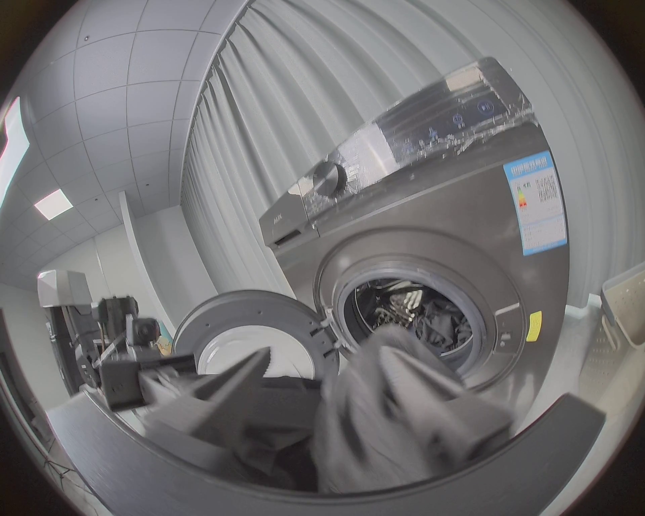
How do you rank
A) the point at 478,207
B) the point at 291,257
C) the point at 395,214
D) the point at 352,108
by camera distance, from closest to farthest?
the point at 478,207, the point at 395,214, the point at 291,257, the point at 352,108

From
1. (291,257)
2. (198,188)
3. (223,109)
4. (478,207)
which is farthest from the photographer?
(198,188)

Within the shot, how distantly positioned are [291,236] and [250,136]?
46.16 inches

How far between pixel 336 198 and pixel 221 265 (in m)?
2.740

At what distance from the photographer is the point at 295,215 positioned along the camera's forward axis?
1.176ft

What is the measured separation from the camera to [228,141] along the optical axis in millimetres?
1253

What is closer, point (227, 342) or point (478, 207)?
point (478, 207)

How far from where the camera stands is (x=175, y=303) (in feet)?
8.935

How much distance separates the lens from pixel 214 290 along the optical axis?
10.648 feet

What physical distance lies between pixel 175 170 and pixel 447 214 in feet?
12.187

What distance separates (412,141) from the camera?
17.3 centimetres

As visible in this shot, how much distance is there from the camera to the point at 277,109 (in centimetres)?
84.9

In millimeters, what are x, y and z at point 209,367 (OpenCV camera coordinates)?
(-272, 263, 329)

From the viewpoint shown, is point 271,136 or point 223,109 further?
point 223,109

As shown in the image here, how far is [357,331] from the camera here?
44.1 cm

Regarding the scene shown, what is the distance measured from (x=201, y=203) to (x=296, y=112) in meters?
2.136

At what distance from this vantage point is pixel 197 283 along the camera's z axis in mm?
3098

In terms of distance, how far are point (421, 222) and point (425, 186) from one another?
1.93 inches

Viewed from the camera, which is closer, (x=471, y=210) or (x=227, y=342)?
(x=471, y=210)

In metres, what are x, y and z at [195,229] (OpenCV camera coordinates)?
(-2.521, -0.562, 2.967)

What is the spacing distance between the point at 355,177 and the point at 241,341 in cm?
41.8

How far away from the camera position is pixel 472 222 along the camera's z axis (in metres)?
0.170

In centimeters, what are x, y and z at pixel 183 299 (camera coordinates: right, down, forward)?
(-275.8, 82.6, 283.6)
